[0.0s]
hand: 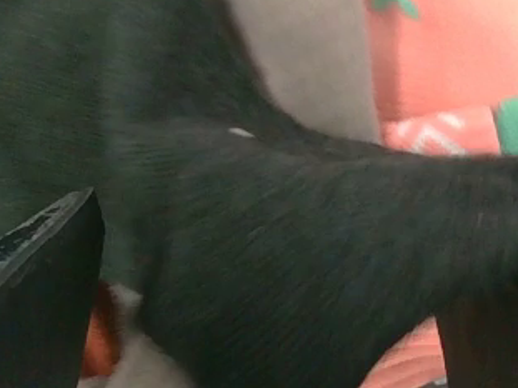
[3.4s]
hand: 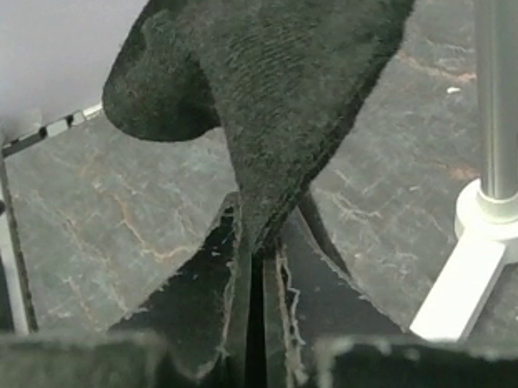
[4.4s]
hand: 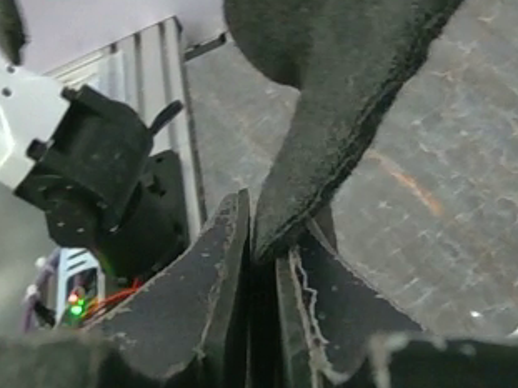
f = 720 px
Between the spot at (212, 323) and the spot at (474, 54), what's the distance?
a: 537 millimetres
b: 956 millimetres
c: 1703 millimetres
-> a
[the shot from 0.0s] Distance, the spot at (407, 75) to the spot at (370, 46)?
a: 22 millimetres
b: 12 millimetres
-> b
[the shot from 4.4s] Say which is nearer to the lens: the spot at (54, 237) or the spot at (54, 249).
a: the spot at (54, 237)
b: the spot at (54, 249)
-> a
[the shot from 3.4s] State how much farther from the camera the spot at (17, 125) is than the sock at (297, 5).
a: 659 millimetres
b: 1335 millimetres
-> a
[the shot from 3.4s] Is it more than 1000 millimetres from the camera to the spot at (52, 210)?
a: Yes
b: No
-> b
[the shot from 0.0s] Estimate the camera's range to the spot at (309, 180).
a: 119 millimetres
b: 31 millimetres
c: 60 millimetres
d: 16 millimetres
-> a
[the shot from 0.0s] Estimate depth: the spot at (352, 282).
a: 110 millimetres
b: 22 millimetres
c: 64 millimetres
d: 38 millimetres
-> a
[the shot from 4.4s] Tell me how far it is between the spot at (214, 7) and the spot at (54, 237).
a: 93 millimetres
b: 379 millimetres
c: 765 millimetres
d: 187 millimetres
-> b
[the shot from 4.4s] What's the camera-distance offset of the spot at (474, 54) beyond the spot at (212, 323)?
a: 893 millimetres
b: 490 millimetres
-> b
